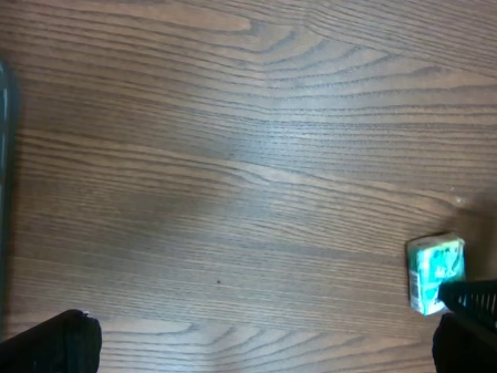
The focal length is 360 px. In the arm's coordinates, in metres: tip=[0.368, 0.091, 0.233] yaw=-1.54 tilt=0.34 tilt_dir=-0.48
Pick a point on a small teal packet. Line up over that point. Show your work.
Small teal packet: pixel (435, 252)
Where the gripper would land: (218, 194)
Error right in the picture ≈ 0.209 m
Error up in the picture ≈ -0.058 m
Picture right, in the arm's axes = (cos(yaw), sin(yaw)) = (cos(-1.54), sin(-1.54)) = (0.031, -1.000)
Picture up, in the arm's axes = (-sin(yaw), cos(yaw)) = (1.000, 0.031)
Move = error right × picture right + error up × picture up = 0.209 × (0.031, -1.000) + (-0.058) × (1.000, 0.031) = (-0.052, -0.211) m
Target = tip + move = (0.368, 0.091) + (-0.052, -0.211) = (0.316, -0.120) m
Length of the move = √((-0.052)² + (-0.211)²) = 0.217 m
Lined up to begin with (within 0.02 m)? 0.217 ≥ 0.02, so no
